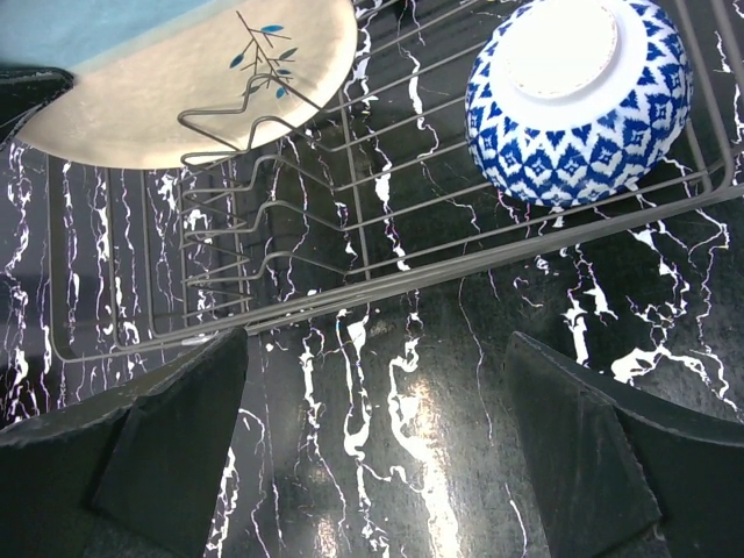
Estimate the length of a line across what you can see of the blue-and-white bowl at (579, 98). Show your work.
Physical span ≈ 9.6 cm
Edges: (466, 102), (689, 102)
Apparent span = 689 - 466 = 223 px
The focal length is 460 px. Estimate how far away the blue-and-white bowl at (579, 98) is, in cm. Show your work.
Distance = focal length × physical span / apparent span = 460 × 9.6 / 223 = 19.8 cm
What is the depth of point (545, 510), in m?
0.113
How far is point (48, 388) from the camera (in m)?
0.488
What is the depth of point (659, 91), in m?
0.185
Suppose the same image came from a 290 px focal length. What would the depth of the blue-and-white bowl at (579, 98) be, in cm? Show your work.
Distance = focal length × physical span / apparent span = 290 × 9.6 / 223 = 12.5 cm
